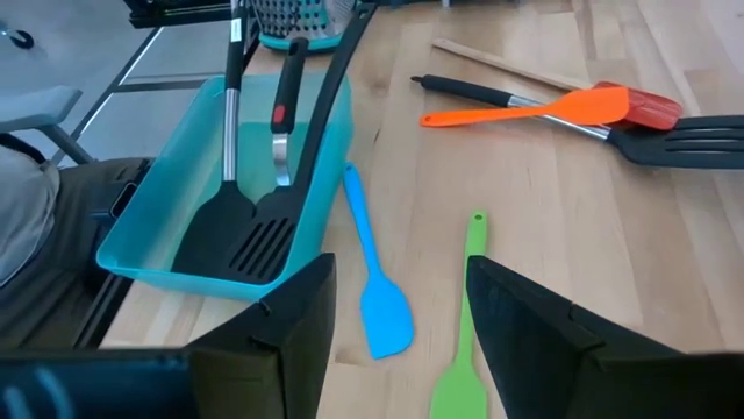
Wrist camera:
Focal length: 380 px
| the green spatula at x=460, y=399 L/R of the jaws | right |
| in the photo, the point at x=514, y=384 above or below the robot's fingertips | below |
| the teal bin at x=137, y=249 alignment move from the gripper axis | 24.8 centimetres to the left, 11.9 centimetres down |
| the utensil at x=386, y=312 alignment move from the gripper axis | 0.3 centimetres to the right, 14.1 centimetres down |
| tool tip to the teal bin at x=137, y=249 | 36.9 centimetres |
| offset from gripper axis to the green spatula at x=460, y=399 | 5.6 centimetres to the right, 17.3 centimetres down |
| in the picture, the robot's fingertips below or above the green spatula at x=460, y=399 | above |
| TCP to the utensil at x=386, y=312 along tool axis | 17.4 centimetres |
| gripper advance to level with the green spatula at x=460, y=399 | 11.3 centimetres |
